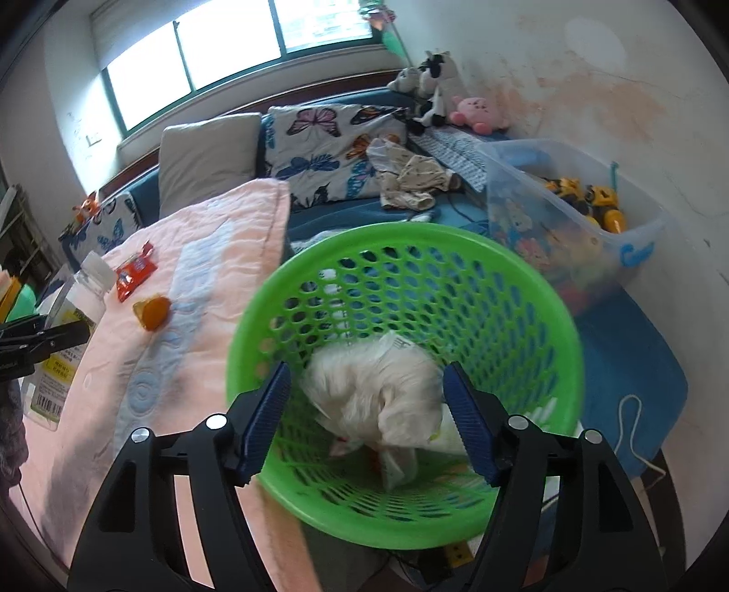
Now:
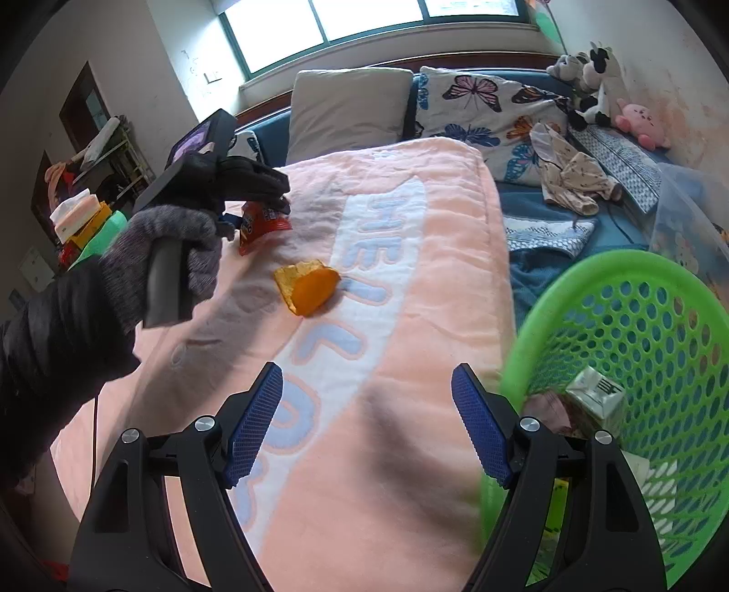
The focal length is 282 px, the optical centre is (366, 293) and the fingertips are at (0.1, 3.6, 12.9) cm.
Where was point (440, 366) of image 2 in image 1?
[216, 338]
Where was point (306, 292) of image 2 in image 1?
[150, 315]
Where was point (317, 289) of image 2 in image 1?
[156, 311]
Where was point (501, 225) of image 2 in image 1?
[280, 240]
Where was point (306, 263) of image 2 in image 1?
[150, 297]
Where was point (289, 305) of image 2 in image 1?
[143, 326]
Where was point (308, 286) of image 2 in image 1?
[150, 311]
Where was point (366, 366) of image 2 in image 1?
[182, 350]
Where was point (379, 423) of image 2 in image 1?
[185, 377]
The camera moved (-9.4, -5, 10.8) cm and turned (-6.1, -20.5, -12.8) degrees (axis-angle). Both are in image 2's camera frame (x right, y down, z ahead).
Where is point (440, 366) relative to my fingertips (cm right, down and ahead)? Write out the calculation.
In image 1: (216, 338)
Lens distortion: too large to triangulate
Depth ≈ 15.6 cm
Right of the camera ≈ 4.3 cm
Down from the camera ≈ 4.3 cm
From the fingertips = (right, down, depth) − fingertips = (4.3, 4.3, 15.6) − (0.1, 3.6, 12.9) = (4.2, 0.7, 2.7) cm
Between the fingers? no
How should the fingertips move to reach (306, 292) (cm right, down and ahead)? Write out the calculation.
In image 1: (150, 315)
Lens distortion: too large to triangulate
Depth ≈ 20.4 cm
Right of the camera = (x − centre x) × depth / focal length = (306 − 366) × 20.4 / 282 = -4.3 cm
Down from the camera = (y − centre y) × depth / focal length = (292 − 293) × 20.4 / 282 = -0.1 cm
From the fingertips = (right, down, depth) − fingertips = (-4.3, -0.1, 20.4) − (0.1, 3.6, 12.9) = (-4.4, -3.7, 7.5) cm
Between the fingers? no
